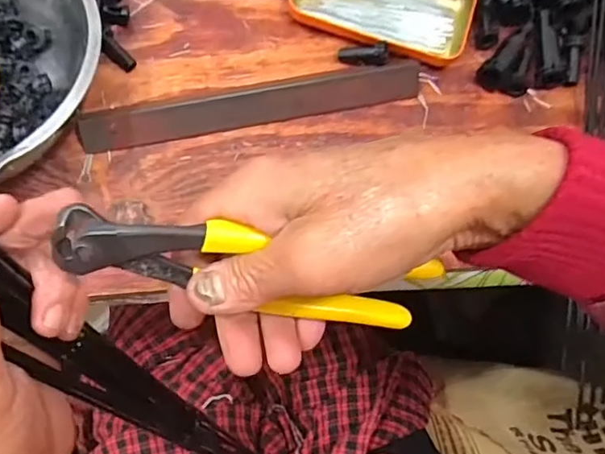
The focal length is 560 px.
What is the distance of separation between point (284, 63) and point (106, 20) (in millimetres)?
146

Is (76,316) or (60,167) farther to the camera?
(60,167)

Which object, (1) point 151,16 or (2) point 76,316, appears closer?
(2) point 76,316

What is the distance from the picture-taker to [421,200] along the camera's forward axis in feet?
0.640

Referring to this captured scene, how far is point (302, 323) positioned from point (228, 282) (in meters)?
0.052

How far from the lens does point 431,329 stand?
1.251 metres

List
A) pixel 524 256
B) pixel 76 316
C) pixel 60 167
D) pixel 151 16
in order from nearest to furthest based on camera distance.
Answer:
pixel 524 256 < pixel 76 316 < pixel 60 167 < pixel 151 16

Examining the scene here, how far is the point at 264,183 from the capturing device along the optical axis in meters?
0.212

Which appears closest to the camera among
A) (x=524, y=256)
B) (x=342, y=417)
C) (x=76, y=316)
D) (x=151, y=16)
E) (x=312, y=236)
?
(x=312, y=236)

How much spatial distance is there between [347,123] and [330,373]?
0.286 metres

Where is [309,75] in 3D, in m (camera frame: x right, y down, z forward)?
(0.003, -0.116, 0.453)

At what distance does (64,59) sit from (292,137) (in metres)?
0.189

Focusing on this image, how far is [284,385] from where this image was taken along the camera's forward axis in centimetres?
63.3

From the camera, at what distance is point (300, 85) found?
1.464ft

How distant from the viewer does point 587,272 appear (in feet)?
0.757

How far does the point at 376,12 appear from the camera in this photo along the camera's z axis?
49.6 centimetres

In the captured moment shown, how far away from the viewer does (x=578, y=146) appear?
0.203m

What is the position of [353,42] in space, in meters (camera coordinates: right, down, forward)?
(0.038, -0.146, 0.476)

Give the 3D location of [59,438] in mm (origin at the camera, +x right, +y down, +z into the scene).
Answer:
(-119, 103, 253)

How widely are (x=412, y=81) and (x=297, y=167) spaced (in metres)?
0.298

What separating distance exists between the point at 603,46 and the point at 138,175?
39.5cm

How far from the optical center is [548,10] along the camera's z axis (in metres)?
0.509
